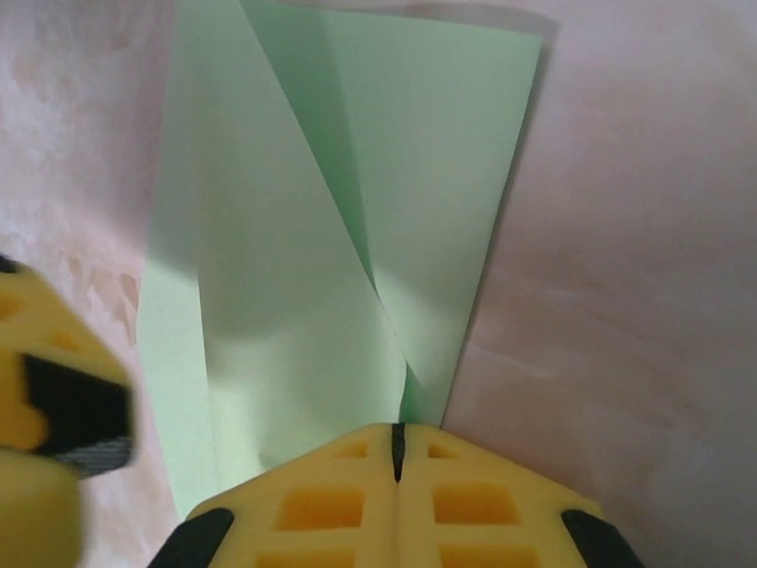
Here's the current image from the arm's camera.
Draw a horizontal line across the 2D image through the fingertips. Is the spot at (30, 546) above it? No.
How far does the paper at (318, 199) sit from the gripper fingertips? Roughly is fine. I estimate 5 cm.
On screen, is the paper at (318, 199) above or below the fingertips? In the picture, the paper at (318, 199) is above the fingertips.
